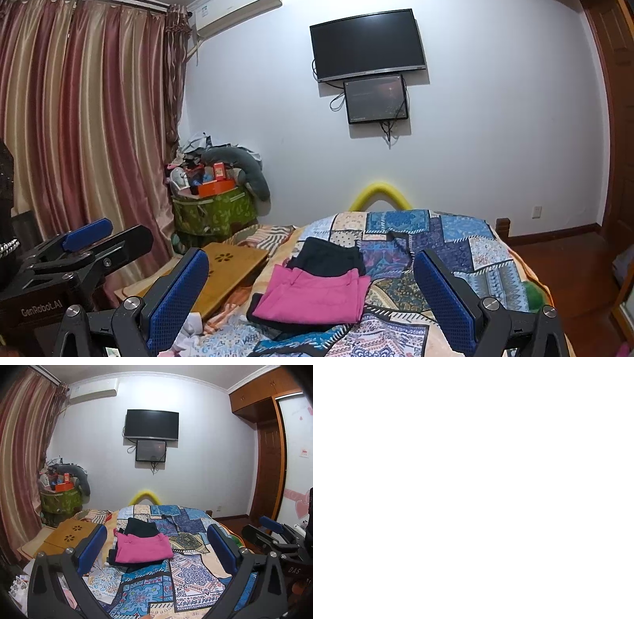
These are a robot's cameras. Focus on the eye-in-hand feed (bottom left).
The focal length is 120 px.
[INFO] the green bin @ (60, 500) depth: 1.13 metres
[INFO] range the spot at (152, 492) to the green bin @ (60, 500): 1.26 metres
[INFO] est. distance the TV @ (151, 425) to the wooden lap desk @ (66, 535): 1.53 metres
[INFO] the spot at (237, 508) depth: 1.99 metres
[INFO] farther from camera (the patchwork bedspread @ (187, 572) vs the TV @ (151, 425)): the TV
[INFO] the patchwork bedspread @ (187, 572) ↔ the spot at (67, 476) distance: 1.60 metres
